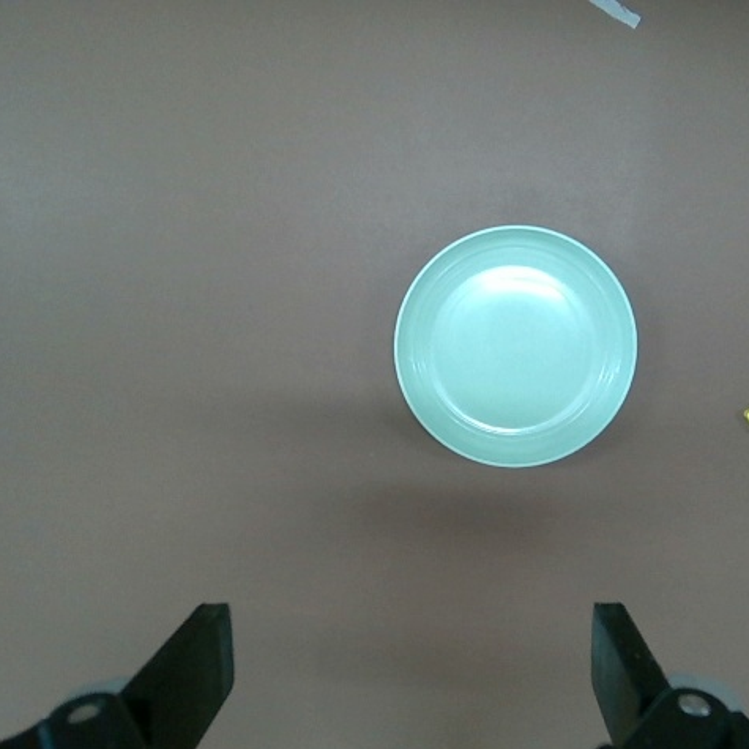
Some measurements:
> If I wanted my jaws lined up with the green plate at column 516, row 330, how far would I slide sideways, in cm?
6.3 centimetres to the right
> Would the green plate remain out ahead of the end effector after it moves 17 centimetres forward?
Yes
